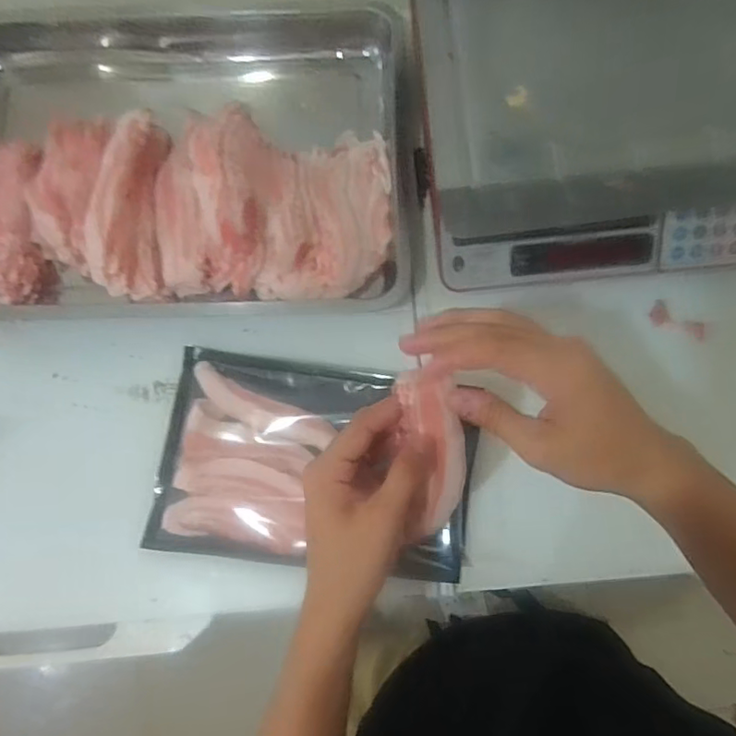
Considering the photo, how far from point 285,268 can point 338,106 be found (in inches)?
8.58

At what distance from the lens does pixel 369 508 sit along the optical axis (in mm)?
349

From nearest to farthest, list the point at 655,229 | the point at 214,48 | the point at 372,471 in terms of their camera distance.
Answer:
the point at 372,471, the point at 655,229, the point at 214,48

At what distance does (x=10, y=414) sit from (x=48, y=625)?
21.3 centimetres

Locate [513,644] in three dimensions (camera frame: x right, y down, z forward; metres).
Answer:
(0.130, 0.246, 0.474)

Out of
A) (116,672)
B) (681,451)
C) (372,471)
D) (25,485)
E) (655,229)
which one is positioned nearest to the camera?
(681,451)

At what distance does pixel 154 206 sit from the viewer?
0.625 metres

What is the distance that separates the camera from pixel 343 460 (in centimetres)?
36.4

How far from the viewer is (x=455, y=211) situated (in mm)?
533

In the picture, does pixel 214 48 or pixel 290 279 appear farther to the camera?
pixel 214 48

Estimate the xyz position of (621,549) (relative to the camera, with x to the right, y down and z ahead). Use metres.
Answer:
(0.245, 0.176, 0.516)

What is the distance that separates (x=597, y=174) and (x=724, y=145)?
0.120m

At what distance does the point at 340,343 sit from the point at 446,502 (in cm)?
24.4

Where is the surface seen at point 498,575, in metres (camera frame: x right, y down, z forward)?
(0.128, 0.203, 0.528)

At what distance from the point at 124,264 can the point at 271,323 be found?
0.478 ft

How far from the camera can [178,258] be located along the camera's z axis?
61.0 cm

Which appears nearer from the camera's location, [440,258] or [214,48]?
[440,258]

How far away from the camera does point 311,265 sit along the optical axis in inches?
23.09

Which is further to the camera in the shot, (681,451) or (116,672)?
(116,672)

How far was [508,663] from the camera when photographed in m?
0.466

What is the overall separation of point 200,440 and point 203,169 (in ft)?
0.819

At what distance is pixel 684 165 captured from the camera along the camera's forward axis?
512 millimetres

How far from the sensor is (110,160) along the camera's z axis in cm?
61.1
